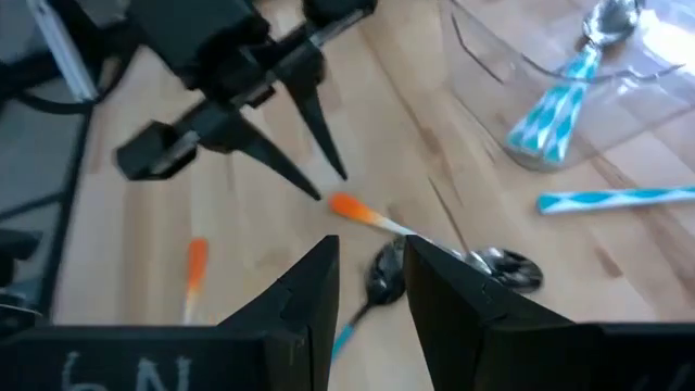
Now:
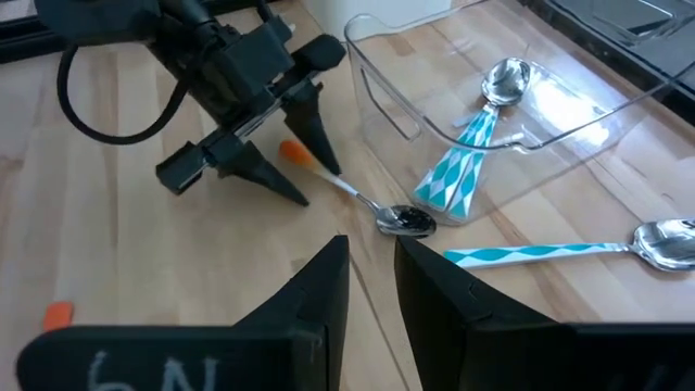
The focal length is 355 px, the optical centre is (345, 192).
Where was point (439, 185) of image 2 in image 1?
[532, 129]
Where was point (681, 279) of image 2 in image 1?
out of view
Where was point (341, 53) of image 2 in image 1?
moved
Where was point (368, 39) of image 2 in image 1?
out of view
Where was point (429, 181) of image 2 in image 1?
[522, 127]
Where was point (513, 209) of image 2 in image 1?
[617, 153]
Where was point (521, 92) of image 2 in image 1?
[633, 25]
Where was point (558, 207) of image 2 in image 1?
[674, 149]
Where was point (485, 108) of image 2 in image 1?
[586, 48]
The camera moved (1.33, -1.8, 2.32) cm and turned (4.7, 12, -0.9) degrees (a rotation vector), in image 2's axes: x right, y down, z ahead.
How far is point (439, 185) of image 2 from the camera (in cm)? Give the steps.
Match in image 1: (532, 129)
Lens distortion: small
Without the rotation = (532, 129) rotated by (-4.7, -12, 0.9) degrees = (445, 165)
Shift in y = 165 - 185 = -20 px
Pixels from centre = 165 - 192 = -27 px
Depth = (focal length * move down - pixels from centre * move ahead) / shift = (355 * (-1.8) - (-27) * 2.32) / (-20) = (-639 - (-62.64)) / (-20) = -576.36 / (-20) = 28.8 cm
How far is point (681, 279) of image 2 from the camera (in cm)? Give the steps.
Match in image 1: out of view, so can't triangulate
Depth by eye: about 25.5 cm
